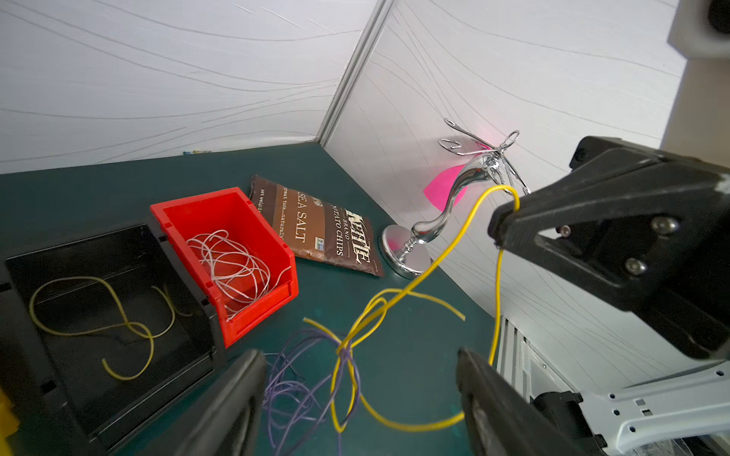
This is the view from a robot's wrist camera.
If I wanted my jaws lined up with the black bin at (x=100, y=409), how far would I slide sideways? About 24.1 cm left, I think.
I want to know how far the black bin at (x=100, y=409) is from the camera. The depth is 23.6 cm.
